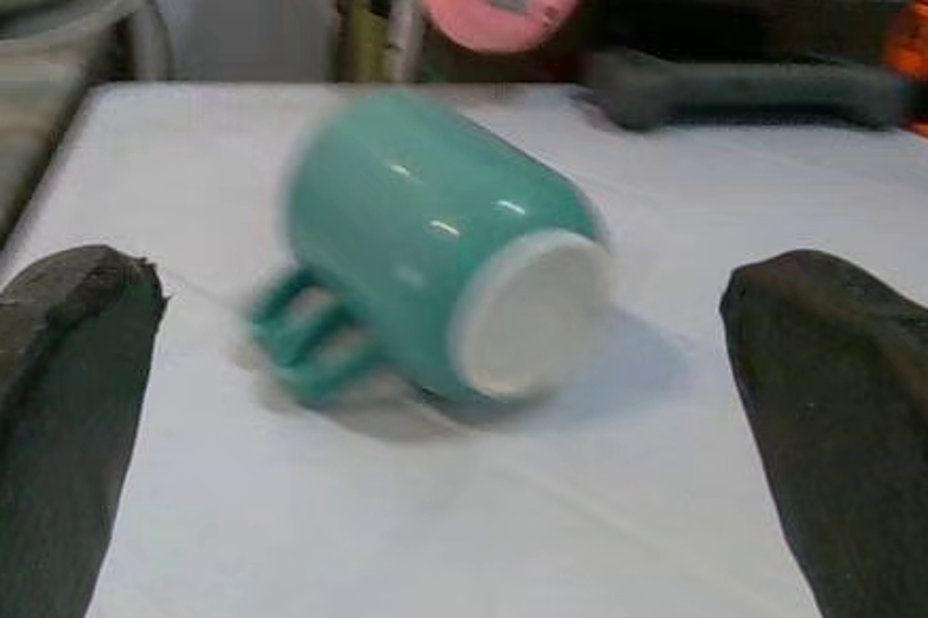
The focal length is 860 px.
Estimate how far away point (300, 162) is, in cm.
29.2
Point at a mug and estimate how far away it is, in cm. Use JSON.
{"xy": [453, 258], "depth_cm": 23.9}
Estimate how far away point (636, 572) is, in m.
0.217
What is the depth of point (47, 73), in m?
0.557
